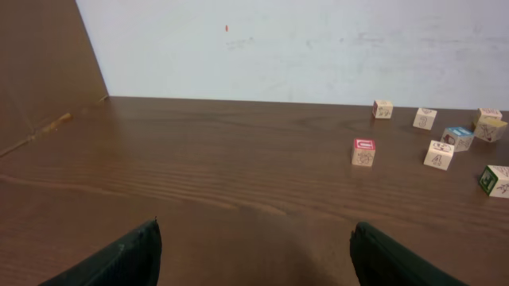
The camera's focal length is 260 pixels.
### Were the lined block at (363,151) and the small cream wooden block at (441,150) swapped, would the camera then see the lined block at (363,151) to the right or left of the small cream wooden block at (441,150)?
Right.

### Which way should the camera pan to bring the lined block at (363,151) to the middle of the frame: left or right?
Right.

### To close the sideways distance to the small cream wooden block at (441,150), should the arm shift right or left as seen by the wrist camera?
Right.

